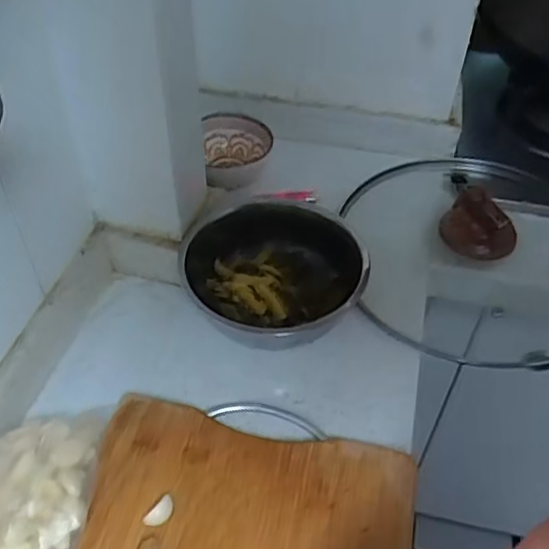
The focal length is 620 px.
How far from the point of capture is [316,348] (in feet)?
1.974

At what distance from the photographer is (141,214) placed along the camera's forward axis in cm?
61.9

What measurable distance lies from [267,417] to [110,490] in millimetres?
143

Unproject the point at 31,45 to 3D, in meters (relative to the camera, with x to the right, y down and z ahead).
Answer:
(-0.191, -0.180, 0.485)

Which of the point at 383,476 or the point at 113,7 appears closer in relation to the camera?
the point at 113,7

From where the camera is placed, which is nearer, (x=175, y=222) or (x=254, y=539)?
(x=254, y=539)

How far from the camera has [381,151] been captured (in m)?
0.842

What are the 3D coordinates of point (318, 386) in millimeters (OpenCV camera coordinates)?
(42, 105, 580)

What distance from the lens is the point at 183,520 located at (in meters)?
0.466

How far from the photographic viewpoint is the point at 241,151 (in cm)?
79.3

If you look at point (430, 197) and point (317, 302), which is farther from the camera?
point (430, 197)

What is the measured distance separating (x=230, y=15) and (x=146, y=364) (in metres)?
0.664

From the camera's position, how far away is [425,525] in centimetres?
131.5

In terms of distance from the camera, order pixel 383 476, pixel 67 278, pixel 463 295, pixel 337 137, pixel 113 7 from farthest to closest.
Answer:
pixel 337 137 > pixel 463 295 > pixel 67 278 > pixel 383 476 > pixel 113 7

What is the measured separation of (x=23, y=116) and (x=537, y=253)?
578mm

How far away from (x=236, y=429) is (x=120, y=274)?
231 millimetres

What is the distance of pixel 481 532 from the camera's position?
1285mm

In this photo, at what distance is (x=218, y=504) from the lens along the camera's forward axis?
48.1 centimetres

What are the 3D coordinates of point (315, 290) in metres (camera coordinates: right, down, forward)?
(0.043, 0.016, 0.651)

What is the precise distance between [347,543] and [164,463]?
15.4 cm

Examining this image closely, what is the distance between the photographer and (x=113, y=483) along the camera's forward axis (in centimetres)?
48.7

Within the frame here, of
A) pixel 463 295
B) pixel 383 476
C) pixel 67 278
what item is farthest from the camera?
pixel 463 295

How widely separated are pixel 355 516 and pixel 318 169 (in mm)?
555
